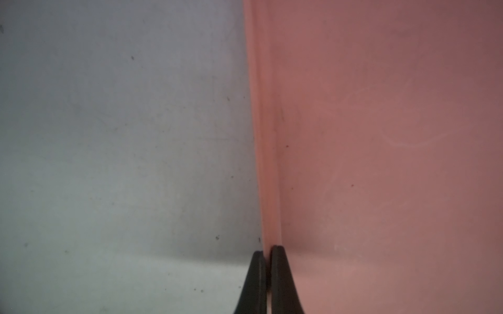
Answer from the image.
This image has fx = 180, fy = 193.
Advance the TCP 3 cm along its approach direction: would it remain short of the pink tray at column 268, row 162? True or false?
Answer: false
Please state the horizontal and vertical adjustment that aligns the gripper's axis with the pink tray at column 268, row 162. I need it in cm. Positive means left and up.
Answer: [-0.7, 4.5]
